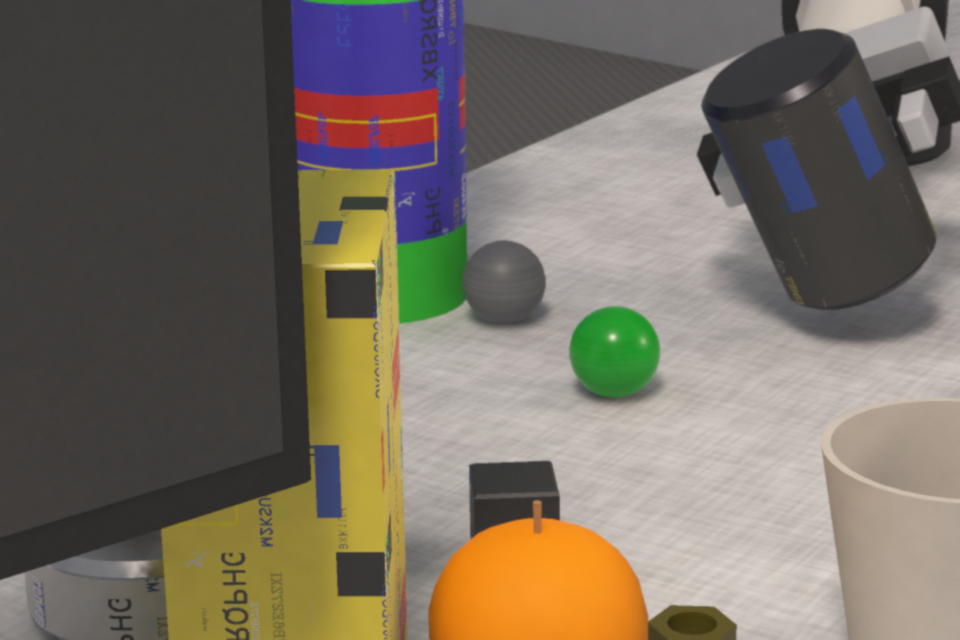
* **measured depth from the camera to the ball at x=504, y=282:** 104 centimeters
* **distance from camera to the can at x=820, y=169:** 98 centimeters
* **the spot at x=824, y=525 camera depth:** 84 centimeters
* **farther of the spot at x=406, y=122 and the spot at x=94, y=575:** The spot at x=406, y=122
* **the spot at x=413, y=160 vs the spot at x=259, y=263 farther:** The spot at x=413, y=160
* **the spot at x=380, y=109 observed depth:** 103 centimeters
